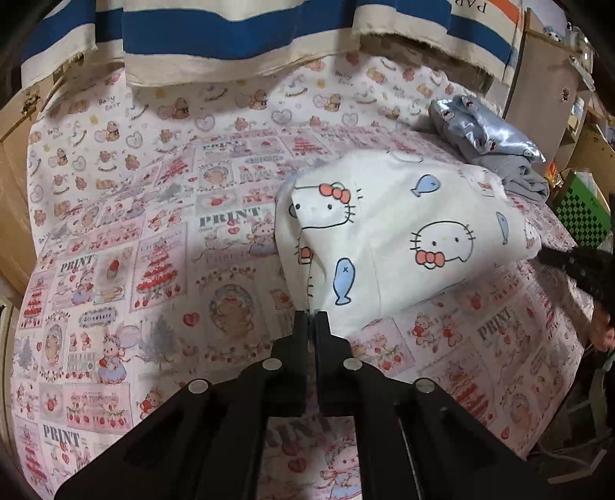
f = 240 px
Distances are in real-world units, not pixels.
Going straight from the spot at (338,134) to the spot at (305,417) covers thirty-seven centimetres.
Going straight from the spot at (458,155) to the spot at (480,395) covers forty-four centimetres.
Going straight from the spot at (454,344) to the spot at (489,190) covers thirteen centimetres.
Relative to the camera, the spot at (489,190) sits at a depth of fifteen centimetres.
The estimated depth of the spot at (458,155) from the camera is thirty-seven centimetres.
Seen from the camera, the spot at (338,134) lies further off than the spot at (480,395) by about twenty-three centimetres.
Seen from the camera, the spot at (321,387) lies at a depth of seven centimetres.
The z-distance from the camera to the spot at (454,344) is thirteen centimetres.
